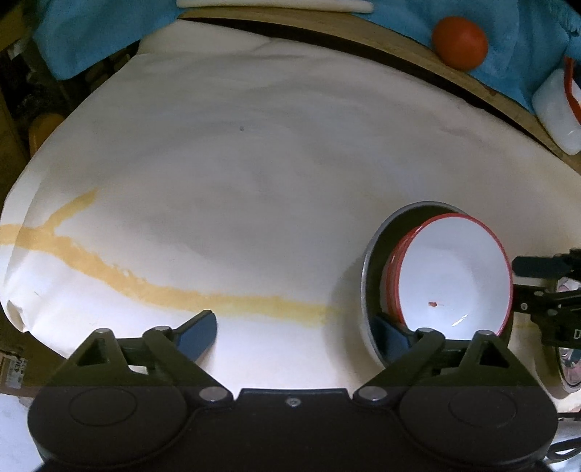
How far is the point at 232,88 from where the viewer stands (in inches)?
8.89

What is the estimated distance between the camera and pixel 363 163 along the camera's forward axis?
0.21 metres

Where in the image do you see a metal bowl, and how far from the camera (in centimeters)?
(367, 287), 13.8 centimeters

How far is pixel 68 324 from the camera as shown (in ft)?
0.43

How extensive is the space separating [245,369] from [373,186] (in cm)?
16.4

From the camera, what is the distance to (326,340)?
16.0cm

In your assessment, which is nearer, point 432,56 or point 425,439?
point 425,439

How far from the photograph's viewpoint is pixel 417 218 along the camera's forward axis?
14.6cm

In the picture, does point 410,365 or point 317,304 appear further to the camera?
point 317,304

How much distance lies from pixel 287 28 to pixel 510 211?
33.5cm

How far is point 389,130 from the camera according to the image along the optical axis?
235mm

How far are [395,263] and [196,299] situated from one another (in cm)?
11.7

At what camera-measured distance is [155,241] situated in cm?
16.4

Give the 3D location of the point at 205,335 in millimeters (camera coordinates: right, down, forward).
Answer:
(-48, 46, 138)

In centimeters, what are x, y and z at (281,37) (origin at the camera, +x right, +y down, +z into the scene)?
(-1.3, -26.3, 25.6)

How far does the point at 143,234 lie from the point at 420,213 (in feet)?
0.58

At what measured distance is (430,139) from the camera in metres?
0.24

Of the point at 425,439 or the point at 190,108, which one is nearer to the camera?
the point at 425,439
